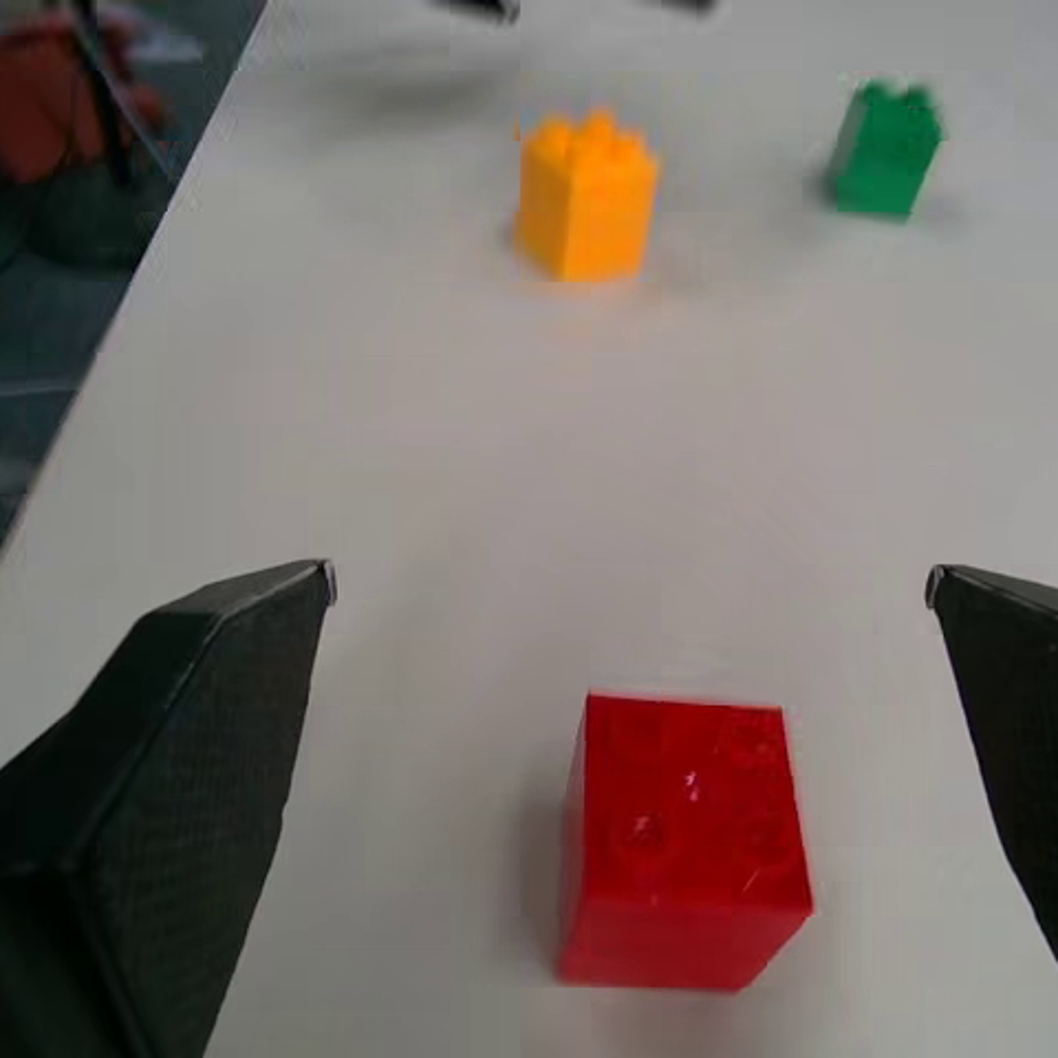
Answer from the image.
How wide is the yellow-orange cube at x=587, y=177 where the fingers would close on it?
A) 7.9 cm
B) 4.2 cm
B
